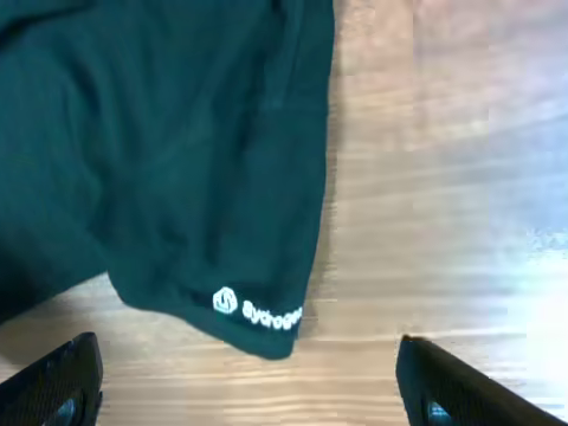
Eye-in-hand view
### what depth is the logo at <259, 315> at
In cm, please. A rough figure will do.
The camera is 27 cm from the logo at <259, 315>.

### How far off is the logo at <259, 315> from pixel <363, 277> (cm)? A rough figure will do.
The distance is about 8 cm.

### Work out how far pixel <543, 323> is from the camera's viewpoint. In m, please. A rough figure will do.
0.24 m.

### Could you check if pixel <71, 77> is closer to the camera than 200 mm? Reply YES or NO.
NO

